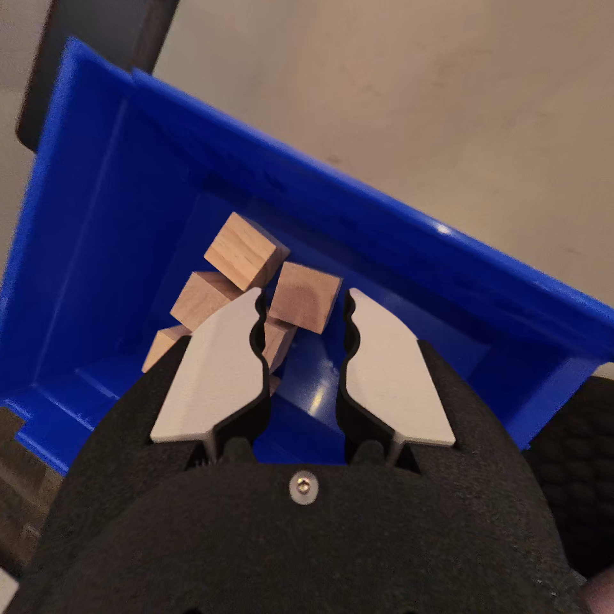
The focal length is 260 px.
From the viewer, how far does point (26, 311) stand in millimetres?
154

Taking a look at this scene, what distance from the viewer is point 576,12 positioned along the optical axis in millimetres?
155

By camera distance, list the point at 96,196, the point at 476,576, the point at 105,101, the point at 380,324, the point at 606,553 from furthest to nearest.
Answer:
the point at 606,553
the point at 96,196
the point at 105,101
the point at 380,324
the point at 476,576

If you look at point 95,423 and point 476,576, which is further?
point 95,423

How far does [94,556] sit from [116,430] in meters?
0.026

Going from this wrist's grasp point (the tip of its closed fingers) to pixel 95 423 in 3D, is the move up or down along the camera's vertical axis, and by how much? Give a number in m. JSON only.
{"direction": "down", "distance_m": 0.088}

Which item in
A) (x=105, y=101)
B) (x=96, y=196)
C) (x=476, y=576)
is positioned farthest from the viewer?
(x=96, y=196)

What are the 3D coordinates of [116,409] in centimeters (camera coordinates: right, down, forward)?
(-4.9, 2.6, 6.7)

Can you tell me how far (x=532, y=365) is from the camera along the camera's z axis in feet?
0.503

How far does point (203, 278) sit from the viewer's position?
18.6 centimetres

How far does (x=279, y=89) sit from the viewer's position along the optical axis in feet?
0.642

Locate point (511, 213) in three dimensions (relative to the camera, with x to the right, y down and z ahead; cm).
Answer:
(13.9, -6.3, 17.5)

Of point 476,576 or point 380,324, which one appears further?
point 380,324

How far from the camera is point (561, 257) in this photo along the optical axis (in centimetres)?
17.2

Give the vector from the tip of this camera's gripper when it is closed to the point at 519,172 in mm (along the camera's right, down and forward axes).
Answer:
(142, -81, 27)

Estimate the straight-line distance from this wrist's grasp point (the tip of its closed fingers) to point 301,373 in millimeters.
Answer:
100

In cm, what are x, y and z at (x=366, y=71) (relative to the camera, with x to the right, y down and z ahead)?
(4.2, -16.7, 18.2)

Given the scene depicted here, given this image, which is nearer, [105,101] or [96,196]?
[105,101]

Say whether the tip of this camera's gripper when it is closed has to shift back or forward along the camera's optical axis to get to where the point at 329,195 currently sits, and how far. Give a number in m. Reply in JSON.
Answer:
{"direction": "back", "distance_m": 0.026}

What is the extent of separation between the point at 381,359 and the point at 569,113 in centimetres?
21.1

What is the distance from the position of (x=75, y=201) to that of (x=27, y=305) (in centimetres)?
6.9

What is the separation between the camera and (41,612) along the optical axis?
0.038m

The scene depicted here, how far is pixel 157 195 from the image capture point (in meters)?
0.184

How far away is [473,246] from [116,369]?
0.871 feet

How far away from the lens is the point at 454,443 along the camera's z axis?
0.062 m

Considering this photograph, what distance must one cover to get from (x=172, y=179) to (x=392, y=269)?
0.575ft

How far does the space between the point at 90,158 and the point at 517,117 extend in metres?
0.259
